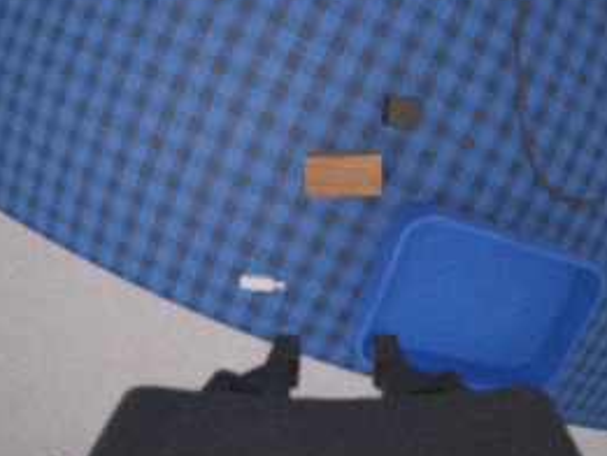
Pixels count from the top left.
What's the z-distance of the plug at column 261, row 282 from the camera?
(A) 28.5 centimeters
(B) 19.1 centimeters
(C) 42.6 centimeters
C
Report the depth value at the block at column 343, row 173.
(A) 36.0 centimeters
(B) 117.8 centimeters
(C) 65.2 centimeters
A
Range to the bin at column 475, row 298?
(A) 43.9 centimeters
(B) 87.6 centimeters
(C) 22.0 centimeters
A
how far away is the cube at column 401, row 112 from the camera in this shot
(A) 16.3 centimeters
(B) 77.2 centimeters
(C) 35.5 centimeters
C
Judging by depth only, is the spot at column 415, row 180 nearer to the viewer than the spot at column 89, row 333?
(A) Yes
(B) No
A
how far is the cube at column 401, row 112 from the block at column 343, row 173 in real life
(A) 14.1 centimeters
(B) 7.4 centimeters
(C) 3.9 centimeters
(D) 2.1 centimeters
B
